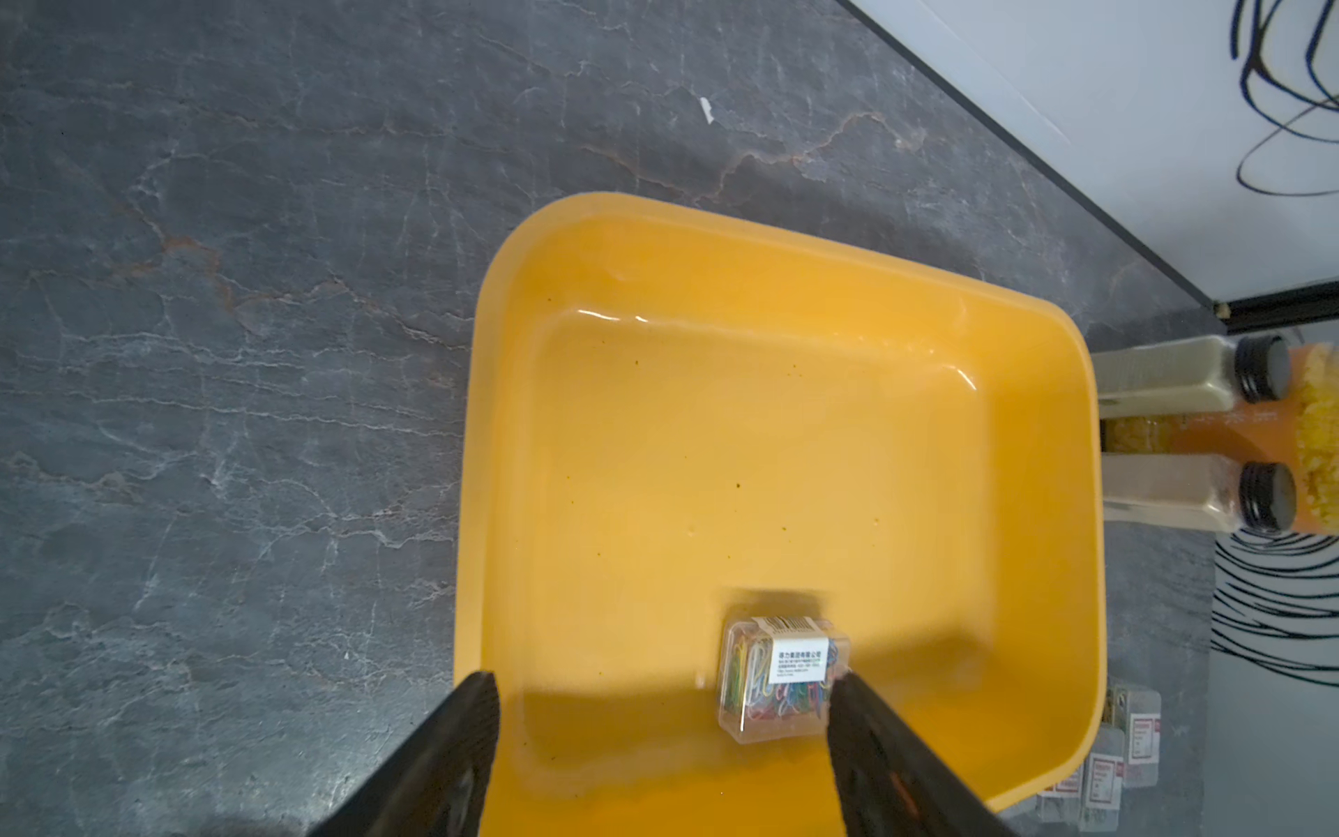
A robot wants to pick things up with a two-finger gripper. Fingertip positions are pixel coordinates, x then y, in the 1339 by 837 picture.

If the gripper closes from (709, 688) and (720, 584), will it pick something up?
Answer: No

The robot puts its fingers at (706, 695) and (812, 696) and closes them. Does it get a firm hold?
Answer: Yes

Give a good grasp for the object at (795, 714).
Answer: [[690, 687], [825, 685]]

